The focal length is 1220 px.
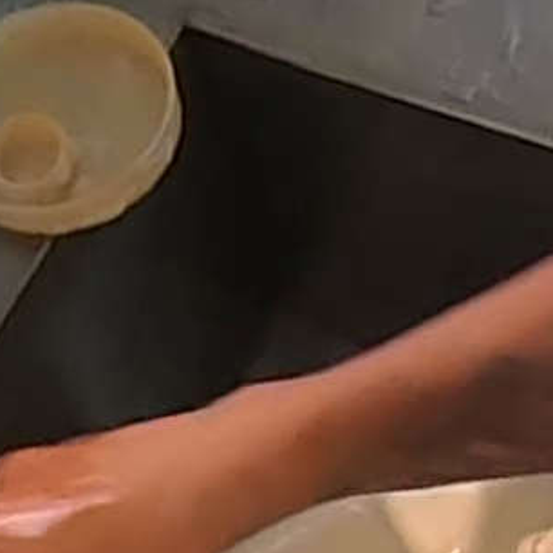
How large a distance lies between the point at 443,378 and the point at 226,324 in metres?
0.538

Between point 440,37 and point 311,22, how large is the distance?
0.233ft

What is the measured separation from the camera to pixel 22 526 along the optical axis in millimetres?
411

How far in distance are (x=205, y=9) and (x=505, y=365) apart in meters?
0.368

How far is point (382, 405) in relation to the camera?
0.378 meters

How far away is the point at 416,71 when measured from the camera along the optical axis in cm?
64.4

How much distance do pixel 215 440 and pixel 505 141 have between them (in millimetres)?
305

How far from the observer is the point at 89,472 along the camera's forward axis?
41.0cm

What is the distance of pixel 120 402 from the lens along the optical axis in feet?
3.027

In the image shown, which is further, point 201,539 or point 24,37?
point 24,37

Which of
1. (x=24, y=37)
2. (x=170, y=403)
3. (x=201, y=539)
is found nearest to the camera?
(x=201, y=539)

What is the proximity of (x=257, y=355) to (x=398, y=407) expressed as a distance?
56.5 cm

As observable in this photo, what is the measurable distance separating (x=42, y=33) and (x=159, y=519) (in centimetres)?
33.6

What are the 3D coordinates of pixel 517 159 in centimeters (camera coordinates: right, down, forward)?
(12.7, -6.2, 63.5)

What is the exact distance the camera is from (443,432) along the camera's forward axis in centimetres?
37.9

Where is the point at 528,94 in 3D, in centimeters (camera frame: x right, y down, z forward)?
(13.3, -9.6, 63.1)

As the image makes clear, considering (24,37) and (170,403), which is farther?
(170,403)

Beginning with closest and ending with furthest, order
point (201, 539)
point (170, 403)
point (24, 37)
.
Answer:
1. point (201, 539)
2. point (24, 37)
3. point (170, 403)

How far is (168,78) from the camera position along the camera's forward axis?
618 mm

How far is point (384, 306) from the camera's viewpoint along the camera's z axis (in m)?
0.903

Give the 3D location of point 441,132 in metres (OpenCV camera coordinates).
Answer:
(0.089, -0.077, 0.649)

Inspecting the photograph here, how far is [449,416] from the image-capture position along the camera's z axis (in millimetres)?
377
